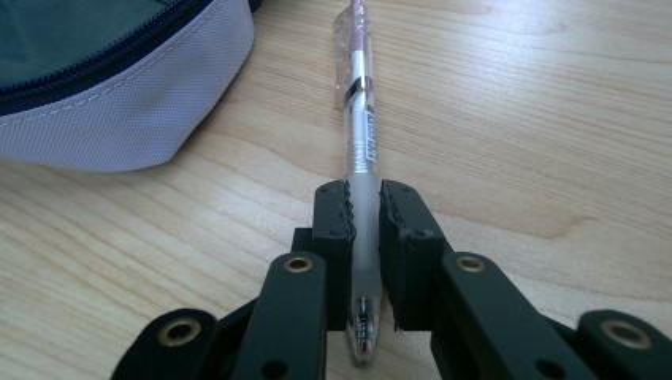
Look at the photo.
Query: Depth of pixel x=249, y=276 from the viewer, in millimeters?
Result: 109 millimeters from the camera.
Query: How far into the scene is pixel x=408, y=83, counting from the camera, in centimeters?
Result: 14.4 centimeters from the camera.
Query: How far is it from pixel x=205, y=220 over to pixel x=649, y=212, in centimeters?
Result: Just about 15.0 centimeters.
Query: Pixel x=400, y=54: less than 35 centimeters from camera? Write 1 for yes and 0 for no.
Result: 1
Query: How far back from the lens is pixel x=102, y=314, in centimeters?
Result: About 10.5 centimeters.
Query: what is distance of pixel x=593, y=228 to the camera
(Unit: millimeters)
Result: I'd say 113 millimeters.
